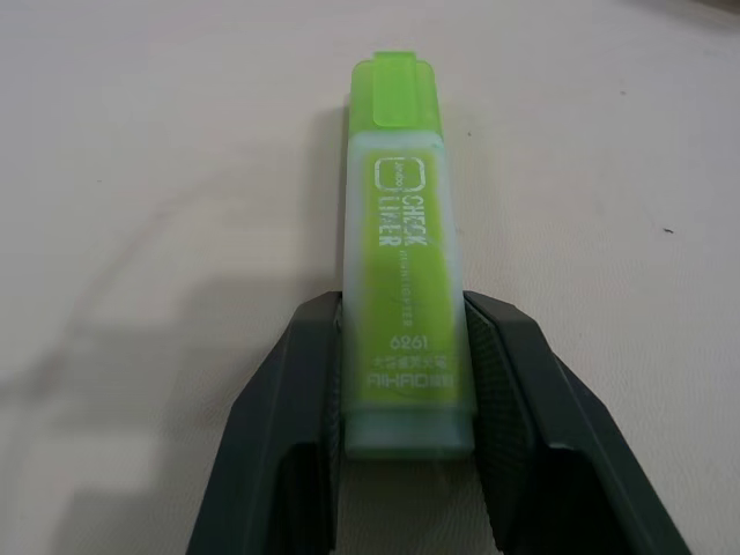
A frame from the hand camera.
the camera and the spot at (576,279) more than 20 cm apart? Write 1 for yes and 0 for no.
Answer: 0
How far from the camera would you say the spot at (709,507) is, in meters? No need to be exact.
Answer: 0.08
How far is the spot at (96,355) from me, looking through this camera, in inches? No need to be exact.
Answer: 4
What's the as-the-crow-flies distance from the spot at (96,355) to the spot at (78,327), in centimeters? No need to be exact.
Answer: 1
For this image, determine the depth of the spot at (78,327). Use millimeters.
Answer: 107
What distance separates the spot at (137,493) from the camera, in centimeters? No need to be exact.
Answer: 9
